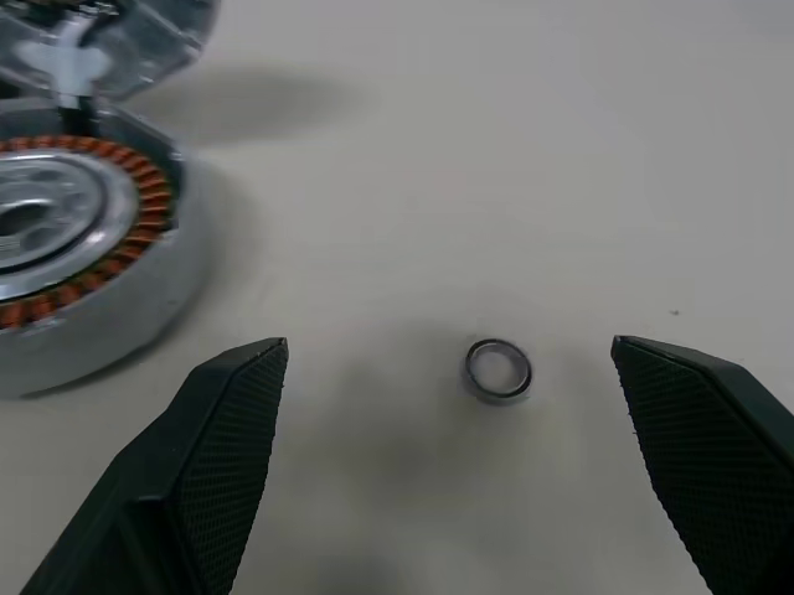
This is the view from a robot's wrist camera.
If an outpainting tool extended the scene outward past the tiny metal washer seen at (516, 393), away from the lid, which border would grow, right or left? right
Cropping steadily from the right border, which object starts losing pixels first: the lid or the tiny metal washer seen at (516, 393)? the tiny metal washer
